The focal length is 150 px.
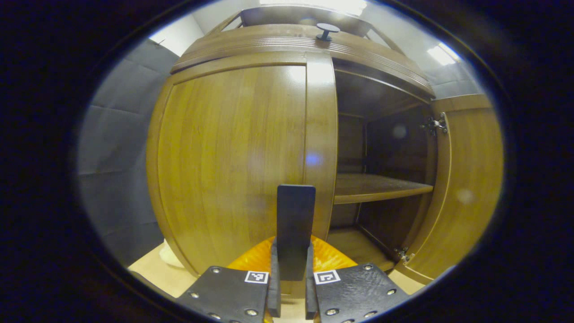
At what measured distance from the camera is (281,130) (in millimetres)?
179

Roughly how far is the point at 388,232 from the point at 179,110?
64.1cm

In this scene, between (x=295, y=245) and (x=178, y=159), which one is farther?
(x=178, y=159)

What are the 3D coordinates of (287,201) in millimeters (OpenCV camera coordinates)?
(1, 32, 107)

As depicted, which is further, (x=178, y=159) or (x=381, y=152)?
(x=381, y=152)

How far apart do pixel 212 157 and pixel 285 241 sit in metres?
0.151

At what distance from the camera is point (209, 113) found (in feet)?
0.573

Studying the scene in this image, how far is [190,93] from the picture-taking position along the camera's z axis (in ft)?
0.560

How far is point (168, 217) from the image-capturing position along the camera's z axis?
0.615 feet

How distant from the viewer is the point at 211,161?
0.180m

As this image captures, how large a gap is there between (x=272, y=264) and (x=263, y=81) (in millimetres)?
239

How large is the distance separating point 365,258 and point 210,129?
0.539 m

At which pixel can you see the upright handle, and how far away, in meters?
(294, 231), 0.106 meters

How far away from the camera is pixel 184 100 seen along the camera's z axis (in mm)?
172

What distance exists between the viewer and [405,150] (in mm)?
306

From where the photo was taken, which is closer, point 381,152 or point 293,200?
point 293,200

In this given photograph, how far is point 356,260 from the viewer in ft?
0.990

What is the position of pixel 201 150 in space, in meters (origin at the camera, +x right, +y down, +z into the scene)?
(-0.121, -0.022, 0.179)
